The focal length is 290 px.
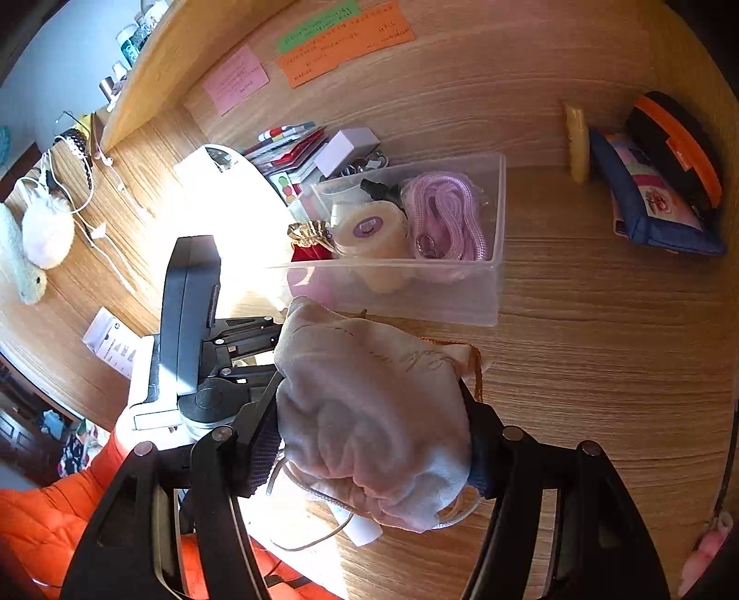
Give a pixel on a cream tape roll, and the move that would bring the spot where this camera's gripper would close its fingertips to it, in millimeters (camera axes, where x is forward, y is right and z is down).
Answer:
(369, 231), offset (111, 2, -104)

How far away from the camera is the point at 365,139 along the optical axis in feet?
1.150

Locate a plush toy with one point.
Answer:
(27,249)

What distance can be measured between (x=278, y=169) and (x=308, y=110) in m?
0.122

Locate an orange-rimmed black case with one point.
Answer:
(678, 153)

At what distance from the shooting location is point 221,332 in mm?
190

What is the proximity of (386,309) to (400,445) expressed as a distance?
183 mm

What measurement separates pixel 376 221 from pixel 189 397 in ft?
0.657

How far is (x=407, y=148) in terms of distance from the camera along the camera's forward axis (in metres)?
0.372

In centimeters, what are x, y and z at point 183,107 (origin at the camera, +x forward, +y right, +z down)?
(39.1, -38.2, -42.2)

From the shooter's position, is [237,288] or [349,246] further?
[237,288]

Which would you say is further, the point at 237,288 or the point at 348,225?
the point at 237,288

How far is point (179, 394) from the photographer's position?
12.7 cm

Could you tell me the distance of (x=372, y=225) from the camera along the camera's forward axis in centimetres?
24.3

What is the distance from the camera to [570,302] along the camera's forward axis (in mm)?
188

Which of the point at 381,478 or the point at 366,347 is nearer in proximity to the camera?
the point at 381,478

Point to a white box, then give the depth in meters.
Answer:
(347, 147), 0.333 meters

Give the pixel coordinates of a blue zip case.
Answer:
(656,208)

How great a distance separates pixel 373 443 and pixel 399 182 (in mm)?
280

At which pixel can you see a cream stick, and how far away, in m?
[578,143], 0.212 m

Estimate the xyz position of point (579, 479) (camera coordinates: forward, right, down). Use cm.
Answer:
(4.8, 5.5, 4.4)

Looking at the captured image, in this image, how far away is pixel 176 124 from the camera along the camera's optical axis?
392 mm

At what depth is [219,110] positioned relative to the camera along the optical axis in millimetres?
394
